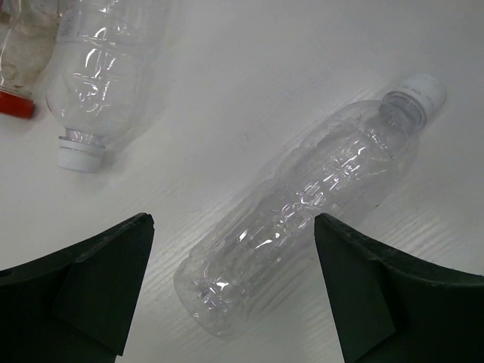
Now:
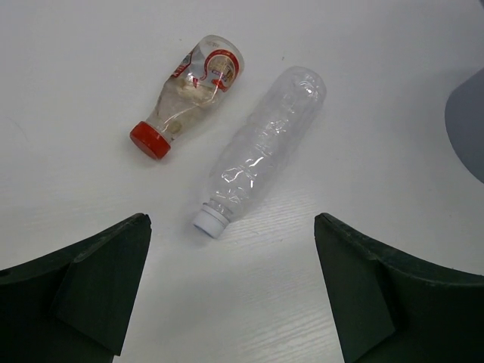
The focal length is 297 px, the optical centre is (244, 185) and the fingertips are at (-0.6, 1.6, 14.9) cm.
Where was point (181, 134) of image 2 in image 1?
[27, 76]
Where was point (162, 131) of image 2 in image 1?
[1, 84]
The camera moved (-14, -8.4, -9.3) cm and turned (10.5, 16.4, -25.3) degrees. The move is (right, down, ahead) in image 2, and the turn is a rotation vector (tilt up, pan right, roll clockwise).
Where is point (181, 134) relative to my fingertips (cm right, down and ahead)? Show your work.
Same point in image 1: (27, 76)
Lens distortion: small
Without the rotation = (27, 76) rotated by (-10.5, -16.4, 25.3) degrees = (-32, -1)
Parallax in x = -32 − 181 = -213 px
Pixels from centre = -32 − 244 = -276 px
Depth = (focal length × move right − pixels from centre × move ahead) / parallax = (297 × (-14) − (-276) × (-9.3)) / (-213) = (-4158 − 2566.8) / (-213) = -6724.8 / (-213) = 31.6 cm
Right of the camera = (x − centre x) × depth / focal length = (181 − 244) × 31.6 / 297 = -6.7 cm
Down from the camera = (y − centre y) × depth / focal length = (134 − 185) × 31.6 / 297 = -5.4 cm
From the fingertips = (right, down, depth) − fingertips = (-6.7, -5.4, 31.6) − (-0.6, 1.6, 14.9) = (-6.1, -7.0, 16.7) cm
Would closing now pinch that exact spot? no
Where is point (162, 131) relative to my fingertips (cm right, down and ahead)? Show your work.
Same point in image 1: (1, 84)
Lens distortion: small
Without the rotation = (1, 84) rotated by (-10.5, -16.4, 25.3) degrees = (-71, -12)
Parallax in x = -71 − 162 = -233 px
Pixels from centre = -71 − 244 = -315 px
Depth = (focal length × move right − pixels from centre × move ahead) / parallax = (297 × (-14) − (-315) × (-9.3)) / (-233) = (-4158 − 2929.5) / (-233) = -7087.5 / (-233) = 30.4 cm
Right of the camera = (x − centre x) × depth / focal length = (162 − 244) × 30.4 / 297 = -8.4 cm
Down from the camera = (y − centre y) × depth / focal length = (131 − 185) × 30.4 / 297 = -5.5 cm
From the fingertips = (right, down, depth) − fingertips = (-8.4, -5.5, 30.4) − (-0.6, 1.6, 14.9) = (-7.8, -7.1, 15.5) cm
Would closing now pinch that exact spot? no
